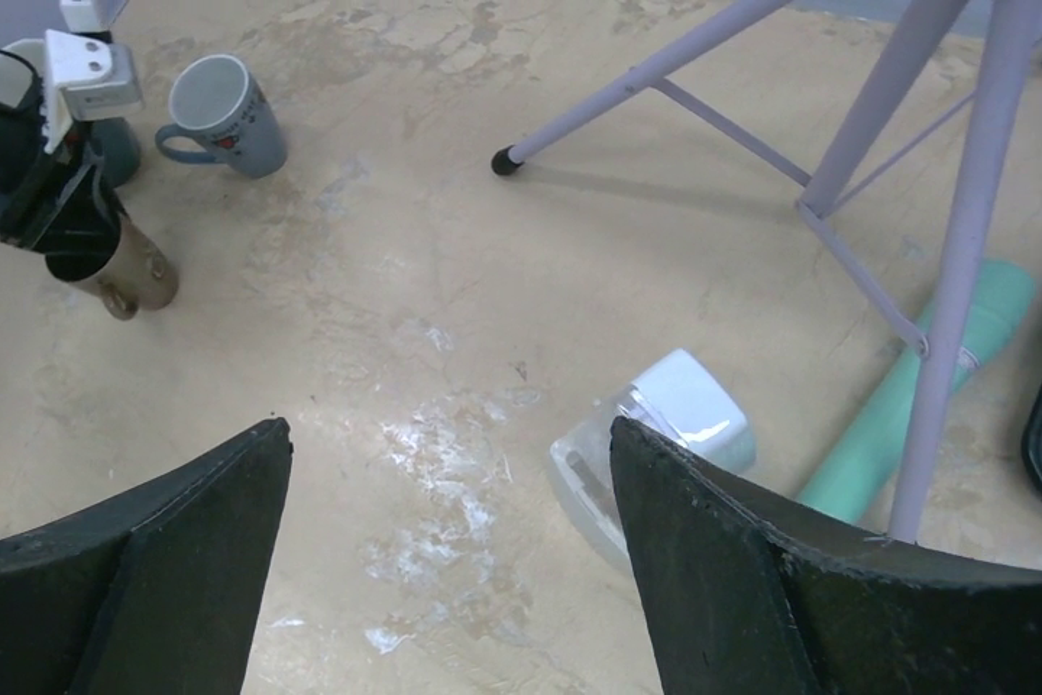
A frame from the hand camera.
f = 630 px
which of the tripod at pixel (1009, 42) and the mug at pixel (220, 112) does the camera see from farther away mug
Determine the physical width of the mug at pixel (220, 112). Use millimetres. 82
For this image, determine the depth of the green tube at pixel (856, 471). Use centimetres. 35.8
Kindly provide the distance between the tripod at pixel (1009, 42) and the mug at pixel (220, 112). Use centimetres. 46.8
